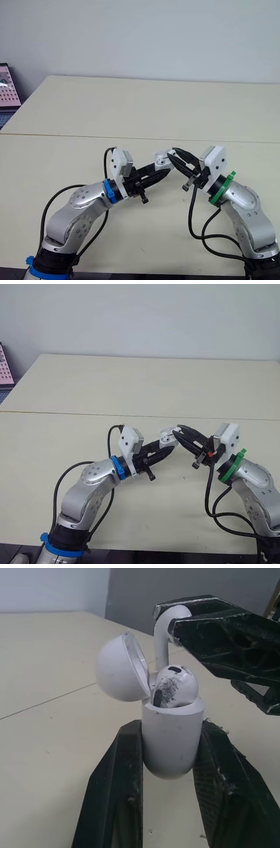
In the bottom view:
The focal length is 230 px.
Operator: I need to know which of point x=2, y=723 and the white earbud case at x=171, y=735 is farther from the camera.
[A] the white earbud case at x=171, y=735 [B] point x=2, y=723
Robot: [B]
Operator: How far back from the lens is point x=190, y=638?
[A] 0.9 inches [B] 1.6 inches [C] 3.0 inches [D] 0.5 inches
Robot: [C]
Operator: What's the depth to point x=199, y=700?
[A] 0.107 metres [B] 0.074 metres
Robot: [B]
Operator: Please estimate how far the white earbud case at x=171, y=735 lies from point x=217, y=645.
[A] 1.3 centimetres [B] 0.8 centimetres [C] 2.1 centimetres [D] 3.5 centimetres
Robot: [D]
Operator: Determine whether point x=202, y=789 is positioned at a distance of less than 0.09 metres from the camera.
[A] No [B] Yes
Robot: [B]
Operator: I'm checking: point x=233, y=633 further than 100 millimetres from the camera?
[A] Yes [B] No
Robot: [B]
